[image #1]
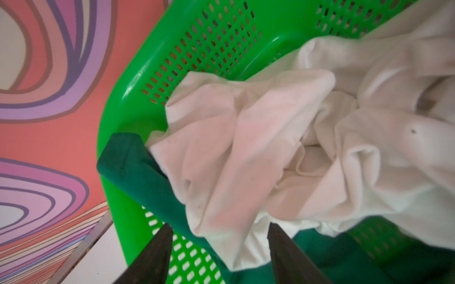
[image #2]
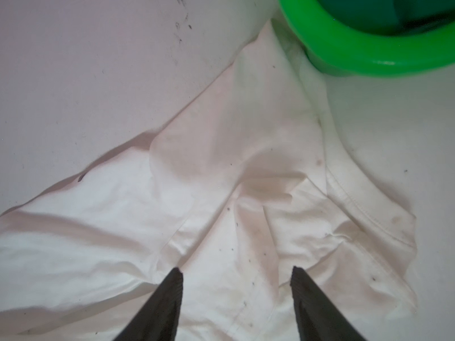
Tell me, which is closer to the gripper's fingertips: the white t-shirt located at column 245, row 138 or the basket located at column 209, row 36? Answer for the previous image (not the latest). The white t-shirt.
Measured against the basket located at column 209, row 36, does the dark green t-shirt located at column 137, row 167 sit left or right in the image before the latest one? Left.
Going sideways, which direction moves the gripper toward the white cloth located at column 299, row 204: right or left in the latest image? Right.
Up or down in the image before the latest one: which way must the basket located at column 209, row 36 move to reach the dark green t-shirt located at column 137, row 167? Down.
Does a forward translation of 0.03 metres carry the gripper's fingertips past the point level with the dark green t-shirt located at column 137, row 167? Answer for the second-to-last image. Nope.
